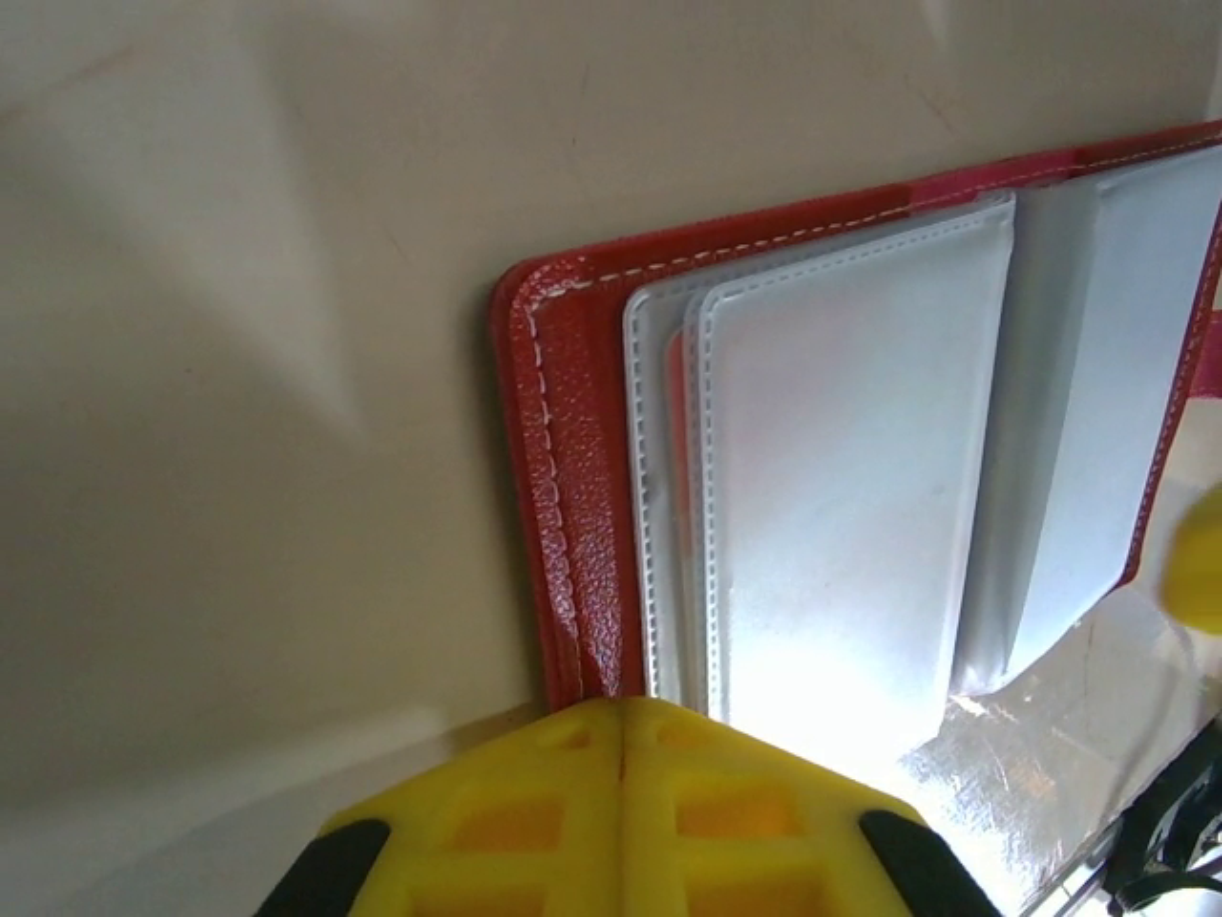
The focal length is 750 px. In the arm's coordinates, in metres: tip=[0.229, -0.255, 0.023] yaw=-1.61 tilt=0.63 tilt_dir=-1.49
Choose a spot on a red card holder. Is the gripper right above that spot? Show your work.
Red card holder: pixel (558, 304)
Spot straight below the gripper: (598, 711)
Gap right in the image ~ -0.008 m
Gap up in the image ~ 0.055 m
Image right, in the arm's axes = (cos(yaw), sin(yaw)) = (cos(-1.61), sin(-1.61)) = (-0.039, -0.999)
Image up, in the arm's axes = (-sin(yaw), cos(yaw)) = (0.999, -0.039)
Move = gap right * image right + gap up * image up = -0.008 * (-0.039, -0.999) + 0.055 * (0.999, -0.039) = (0.055, 0.006) m
New position = tip + move = (0.229, -0.255) + (0.055, 0.006) = (0.284, -0.249) m
Distance to move = sqrt(0.055**2 + 0.006**2) = 0.055 m
Lined up (within 0.02 m)? 0.055 >= 0.02, so no
